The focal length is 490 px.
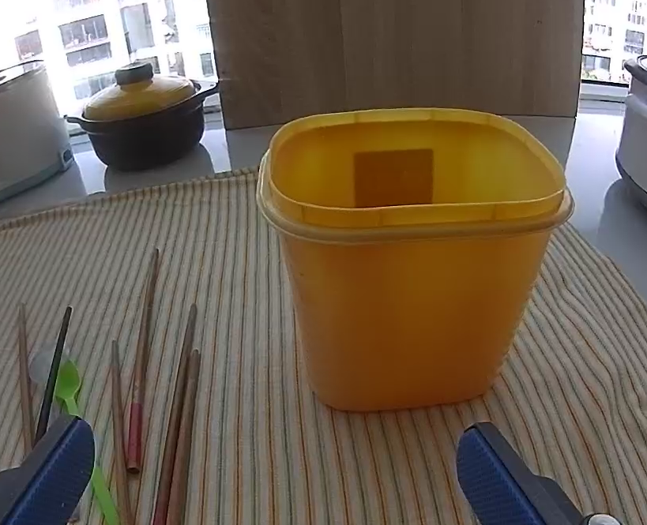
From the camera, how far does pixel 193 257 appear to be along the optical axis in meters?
0.404

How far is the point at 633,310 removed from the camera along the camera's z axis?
0.333 metres

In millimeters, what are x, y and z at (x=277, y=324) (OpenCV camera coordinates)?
(-32, 44, 337)

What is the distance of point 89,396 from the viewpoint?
28.6 cm

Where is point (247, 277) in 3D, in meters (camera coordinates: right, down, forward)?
(-0.060, 0.012, 0.380)

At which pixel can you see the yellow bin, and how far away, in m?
(411, 273), 0.200 m

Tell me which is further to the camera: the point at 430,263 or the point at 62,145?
the point at 62,145

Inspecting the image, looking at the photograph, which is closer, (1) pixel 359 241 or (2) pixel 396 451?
(1) pixel 359 241

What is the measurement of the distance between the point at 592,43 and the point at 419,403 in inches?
31.64

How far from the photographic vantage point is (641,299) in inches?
13.40

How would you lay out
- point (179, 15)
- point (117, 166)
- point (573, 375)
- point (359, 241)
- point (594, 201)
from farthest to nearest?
1. point (179, 15)
2. point (117, 166)
3. point (594, 201)
4. point (573, 375)
5. point (359, 241)

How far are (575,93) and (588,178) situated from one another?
238 millimetres

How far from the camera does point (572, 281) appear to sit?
0.361m

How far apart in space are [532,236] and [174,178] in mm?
445

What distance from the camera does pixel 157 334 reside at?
1.088 ft

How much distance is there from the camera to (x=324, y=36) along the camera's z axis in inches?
23.43

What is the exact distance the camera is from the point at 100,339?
328 mm

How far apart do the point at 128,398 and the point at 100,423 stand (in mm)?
26
